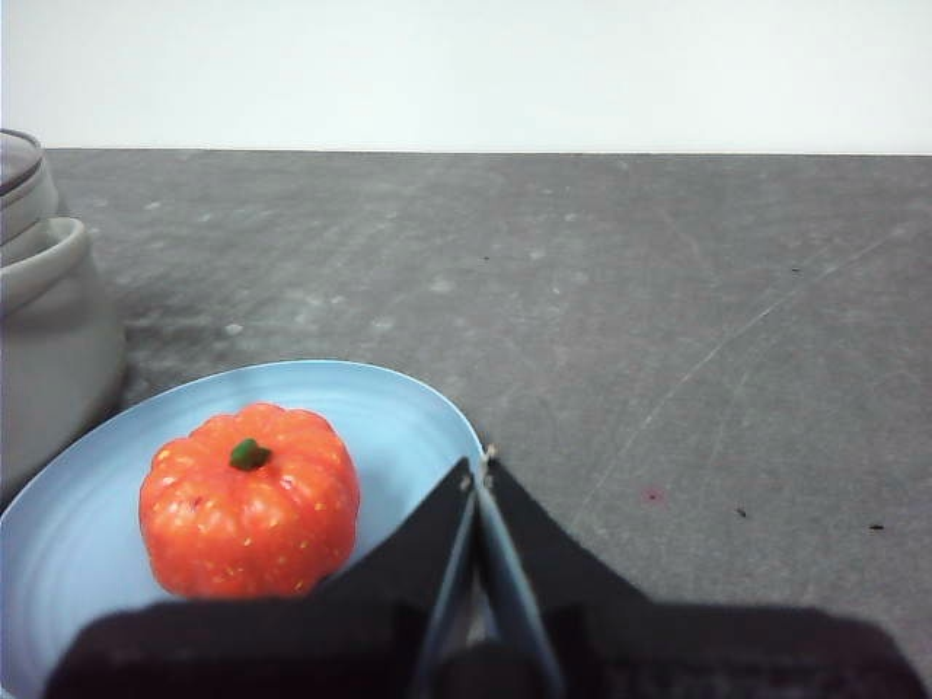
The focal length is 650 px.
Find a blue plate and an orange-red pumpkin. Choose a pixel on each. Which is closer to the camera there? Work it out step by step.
Blue plate: at (409, 423), depth: about 33.3 cm
Orange-red pumpkin: at (249, 503), depth: about 22.8 cm
Depths: 22.8 < 33.3
Closer: orange-red pumpkin
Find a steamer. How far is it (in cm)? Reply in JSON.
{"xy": [44, 335], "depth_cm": 28.6}
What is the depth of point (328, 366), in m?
0.355
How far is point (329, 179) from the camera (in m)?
0.704
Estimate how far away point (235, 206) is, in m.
0.653
